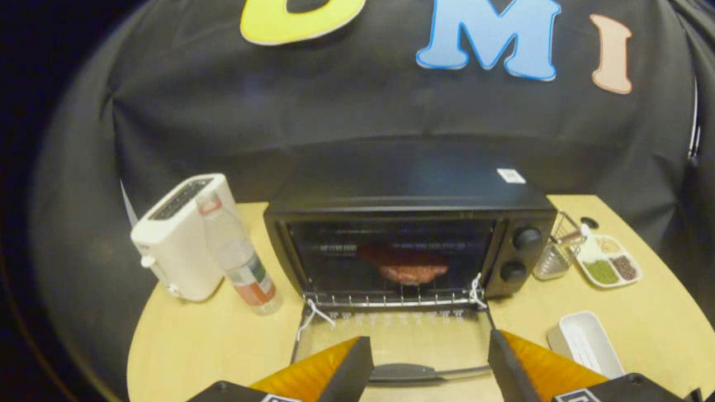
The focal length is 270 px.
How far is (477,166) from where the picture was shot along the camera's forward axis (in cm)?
36.4

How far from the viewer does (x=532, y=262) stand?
28.6 cm

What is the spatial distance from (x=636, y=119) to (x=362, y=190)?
2.914 ft

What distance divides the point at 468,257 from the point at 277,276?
0.34 meters

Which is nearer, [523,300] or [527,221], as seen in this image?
[527,221]

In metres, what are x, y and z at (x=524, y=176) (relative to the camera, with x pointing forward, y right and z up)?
(0.324, 0.237, 0.046)

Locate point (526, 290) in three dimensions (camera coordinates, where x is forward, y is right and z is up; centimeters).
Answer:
(34.0, 26.7, -16.5)

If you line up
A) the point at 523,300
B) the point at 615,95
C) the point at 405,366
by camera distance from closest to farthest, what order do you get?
the point at 405,366 → the point at 523,300 → the point at 615,95

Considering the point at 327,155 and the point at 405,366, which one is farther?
the point at 327,155

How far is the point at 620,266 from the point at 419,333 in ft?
1.42

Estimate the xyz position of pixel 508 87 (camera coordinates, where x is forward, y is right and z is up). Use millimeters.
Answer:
(493, 329, 314)

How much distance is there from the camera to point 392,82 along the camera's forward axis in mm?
531

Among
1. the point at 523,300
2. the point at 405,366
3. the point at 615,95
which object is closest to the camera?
the point at 405,366

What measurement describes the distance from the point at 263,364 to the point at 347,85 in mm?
608

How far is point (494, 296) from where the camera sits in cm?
34.3

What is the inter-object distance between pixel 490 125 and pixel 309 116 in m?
0.43

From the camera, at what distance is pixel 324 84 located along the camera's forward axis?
544 mm

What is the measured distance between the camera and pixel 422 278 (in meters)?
0.31

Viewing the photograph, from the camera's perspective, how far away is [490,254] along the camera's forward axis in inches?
11.67

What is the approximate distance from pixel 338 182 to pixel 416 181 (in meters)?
0.10

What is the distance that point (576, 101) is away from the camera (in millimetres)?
468

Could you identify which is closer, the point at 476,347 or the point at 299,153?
the point at 476,347

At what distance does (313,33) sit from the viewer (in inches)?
18.17
